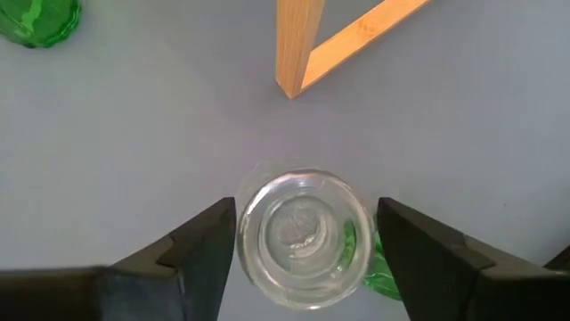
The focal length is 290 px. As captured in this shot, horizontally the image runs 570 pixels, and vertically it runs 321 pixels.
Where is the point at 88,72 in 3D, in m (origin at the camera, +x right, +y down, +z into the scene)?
(-0.150, -0.066, 0.221)

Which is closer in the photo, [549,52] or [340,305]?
[340,305]

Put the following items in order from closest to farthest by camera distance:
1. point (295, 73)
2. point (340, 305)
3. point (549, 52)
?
1. point (295, 73)
2. point (340, 305)
3. point (549, 52)

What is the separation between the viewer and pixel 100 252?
0.21 m

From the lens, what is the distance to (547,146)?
0.22 metres

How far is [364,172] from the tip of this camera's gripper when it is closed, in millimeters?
121

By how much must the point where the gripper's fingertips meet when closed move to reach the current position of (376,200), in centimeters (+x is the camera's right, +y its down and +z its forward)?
(5.9, 1.2, 10.8)

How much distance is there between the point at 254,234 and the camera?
9.5 centimetres

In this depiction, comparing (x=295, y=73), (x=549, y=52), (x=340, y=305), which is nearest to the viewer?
(x=295, y=73)

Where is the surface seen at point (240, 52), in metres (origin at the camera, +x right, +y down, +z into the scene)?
(-0.033, -0.083, 0.226)

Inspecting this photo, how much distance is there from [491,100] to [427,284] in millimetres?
214

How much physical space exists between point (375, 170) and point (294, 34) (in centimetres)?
12.1

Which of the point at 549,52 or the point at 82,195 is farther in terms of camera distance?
the point at 549,52

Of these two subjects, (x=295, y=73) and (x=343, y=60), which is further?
(x=343, y=60)

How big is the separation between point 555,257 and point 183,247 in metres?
0.28

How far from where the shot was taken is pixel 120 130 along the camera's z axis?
21.8 cm

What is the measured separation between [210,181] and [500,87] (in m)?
0.24

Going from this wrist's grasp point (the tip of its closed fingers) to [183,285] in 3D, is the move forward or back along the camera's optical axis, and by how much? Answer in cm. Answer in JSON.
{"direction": "back", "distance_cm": 5.9}

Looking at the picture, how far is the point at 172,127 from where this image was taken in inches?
8.61

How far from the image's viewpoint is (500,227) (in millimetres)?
217

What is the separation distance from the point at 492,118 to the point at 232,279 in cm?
24.0

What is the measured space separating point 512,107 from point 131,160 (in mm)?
298

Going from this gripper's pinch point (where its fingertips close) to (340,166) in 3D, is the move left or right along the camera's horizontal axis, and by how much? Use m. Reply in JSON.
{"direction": "right", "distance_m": 0.032}

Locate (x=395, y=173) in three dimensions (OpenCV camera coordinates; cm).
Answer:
(8.5, 1.1, 21.9)

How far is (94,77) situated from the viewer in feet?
0.72

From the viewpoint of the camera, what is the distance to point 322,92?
224mm

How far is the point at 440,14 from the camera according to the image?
0.766 ft
